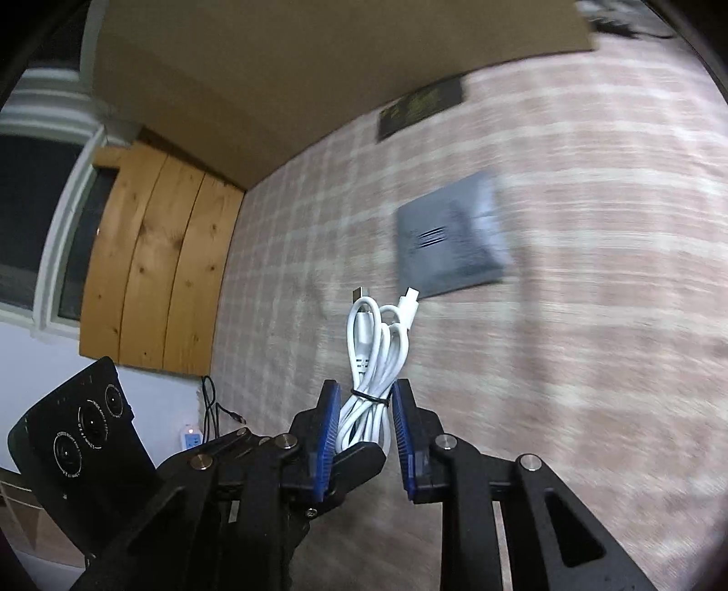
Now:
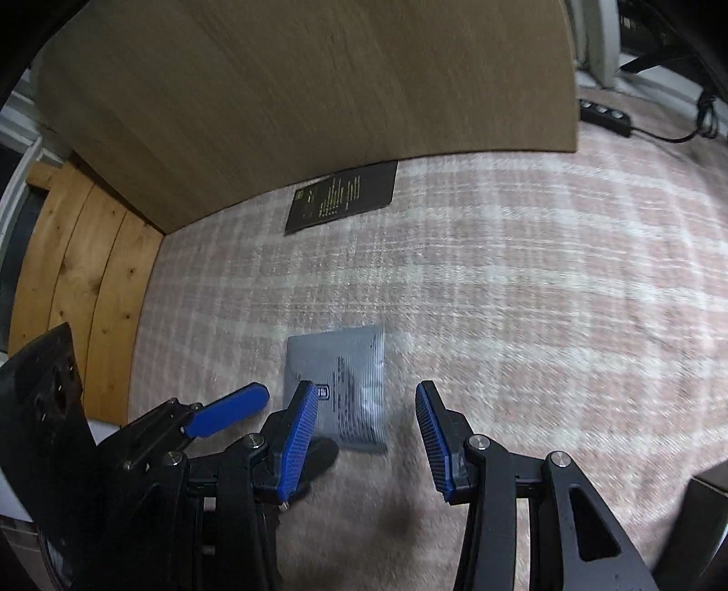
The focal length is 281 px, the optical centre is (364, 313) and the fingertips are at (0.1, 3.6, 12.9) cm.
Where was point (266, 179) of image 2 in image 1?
[351, 109]
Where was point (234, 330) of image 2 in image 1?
[337, 226]
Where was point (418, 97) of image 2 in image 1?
[468, 19]
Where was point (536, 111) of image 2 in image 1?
[557, 22]
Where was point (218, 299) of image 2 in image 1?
[316, 210]
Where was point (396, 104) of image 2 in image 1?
[452, 29]
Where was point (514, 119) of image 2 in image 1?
[545, 29]
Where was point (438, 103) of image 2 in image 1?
[485, 23]
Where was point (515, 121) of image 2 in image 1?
[546, 31]
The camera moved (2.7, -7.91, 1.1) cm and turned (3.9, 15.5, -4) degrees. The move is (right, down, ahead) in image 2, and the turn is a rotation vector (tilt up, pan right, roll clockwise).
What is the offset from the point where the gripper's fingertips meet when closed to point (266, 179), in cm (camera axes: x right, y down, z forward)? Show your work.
Same point in image 1: (351, 109)
Lens distortion: too large to triangulate
Estimated depth ≈ 24.4 cm
Right of the camera ≈ -9.8 cm
Down from the camera ≈ -13.2 cm
Offset = (right, down, depth) - fingertips = (-9.8, -13.2, 24.4) - (0.1, 3.6, 12.9) = (-9.9, -16.8, 11.5) cm
Is that point where the fingertips would close? no
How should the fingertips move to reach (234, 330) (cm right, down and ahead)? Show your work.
Same point in image 1: (337, 226)
Lens distortion: small
Without the rotation = (337, 226) rotated by (-3.9, -15.5, 4) degrees = (264, 237)
Parallax in y = 237 - 330 = -93 px
Pixels from centre = 237 - 313 = -76 px
Depth = (focal length * move down - pixels from centre * move ahead) / parallax = (281 * (-7.91) - (-76) * 1.1) / (-93) = (-2222.71 - (-83.6)) / (-93) = -2139.11 / (-93) = 23.0 cm
Right of the camera ≈ -11.6 cm
Down from the camera ≈ 1.5 cm
Offset = (right, down, depth) - fingertips = (-11.6, 1.5, 23.0) - (0.1, 3.6, 12.9) = (-11.7, -2.1, 10.1) cm
Is that point where the fingertips would close? no
